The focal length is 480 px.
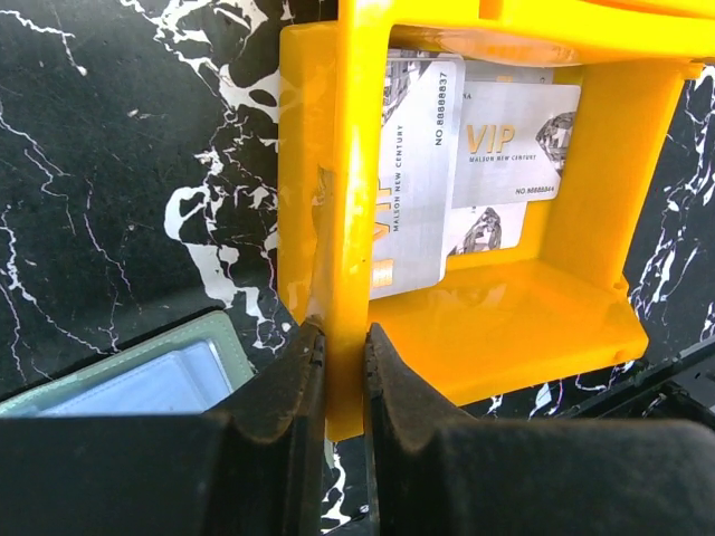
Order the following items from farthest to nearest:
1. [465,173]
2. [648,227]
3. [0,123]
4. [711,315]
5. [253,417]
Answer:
1. [711,315]
2. [648,227]
3. [465,173]
4. [0,123]
5. [253,417]

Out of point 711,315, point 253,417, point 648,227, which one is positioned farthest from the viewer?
point 711,315

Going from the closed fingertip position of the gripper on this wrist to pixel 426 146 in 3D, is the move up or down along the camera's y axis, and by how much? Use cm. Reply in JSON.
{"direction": "up", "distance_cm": 6.3}

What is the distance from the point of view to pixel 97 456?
31 millimetres

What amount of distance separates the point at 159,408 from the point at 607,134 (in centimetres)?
22.4

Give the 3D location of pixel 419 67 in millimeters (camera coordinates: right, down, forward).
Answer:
(21, -67, 163)

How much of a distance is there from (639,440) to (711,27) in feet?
0.513

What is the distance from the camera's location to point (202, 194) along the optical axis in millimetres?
173

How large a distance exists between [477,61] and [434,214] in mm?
67

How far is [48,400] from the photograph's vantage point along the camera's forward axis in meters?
0.172

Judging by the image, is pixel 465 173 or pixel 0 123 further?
pixel 465 173

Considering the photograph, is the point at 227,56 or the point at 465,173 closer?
the point at 227,56

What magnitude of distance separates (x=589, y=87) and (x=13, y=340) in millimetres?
253

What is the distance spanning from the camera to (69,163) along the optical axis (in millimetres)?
151

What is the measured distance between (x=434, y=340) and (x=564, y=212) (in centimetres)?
11.0

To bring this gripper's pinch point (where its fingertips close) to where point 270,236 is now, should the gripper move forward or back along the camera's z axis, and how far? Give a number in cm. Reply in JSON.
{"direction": "forward", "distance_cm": 4.1}

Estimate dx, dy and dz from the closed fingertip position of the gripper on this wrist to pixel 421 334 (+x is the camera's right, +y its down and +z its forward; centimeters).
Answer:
(2.8, 0.6, 3.5)

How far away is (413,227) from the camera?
0.605 feet

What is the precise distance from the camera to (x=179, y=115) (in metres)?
0.159

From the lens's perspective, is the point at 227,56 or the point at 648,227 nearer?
the point at 227,56

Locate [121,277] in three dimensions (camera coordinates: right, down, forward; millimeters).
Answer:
(-85, 3, 172)

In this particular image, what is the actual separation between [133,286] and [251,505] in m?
0.144

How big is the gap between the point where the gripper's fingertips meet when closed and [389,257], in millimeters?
45

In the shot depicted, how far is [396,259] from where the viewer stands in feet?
0.610

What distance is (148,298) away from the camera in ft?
0.586

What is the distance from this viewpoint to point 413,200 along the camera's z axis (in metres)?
0.181

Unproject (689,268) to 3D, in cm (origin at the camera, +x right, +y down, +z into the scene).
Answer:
(23.1, 0.0, 33.5)
